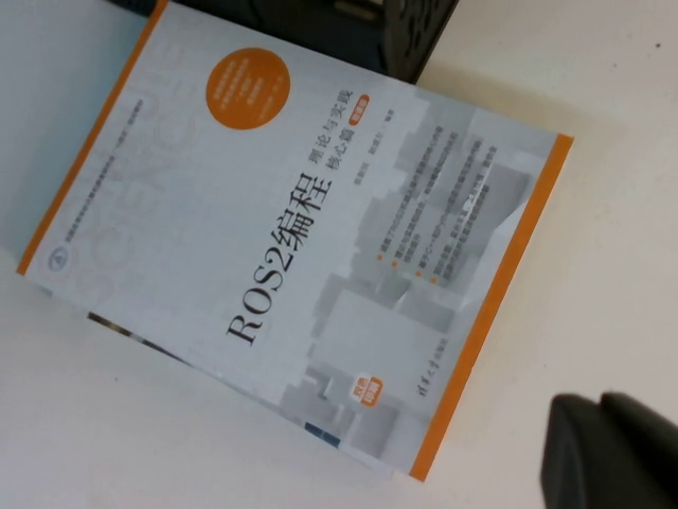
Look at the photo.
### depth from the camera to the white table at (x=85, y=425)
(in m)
I'd say 0.40 meters.

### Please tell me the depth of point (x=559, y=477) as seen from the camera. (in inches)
Close to 4 inches.

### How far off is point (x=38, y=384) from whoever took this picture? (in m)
Roughly 0.42 meters.

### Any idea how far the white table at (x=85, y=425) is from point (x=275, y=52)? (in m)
Straight line: 0.26 meters.

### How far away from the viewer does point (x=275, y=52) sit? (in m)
I'd estimate 0.39 meters.

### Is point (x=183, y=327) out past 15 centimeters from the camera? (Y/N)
Y

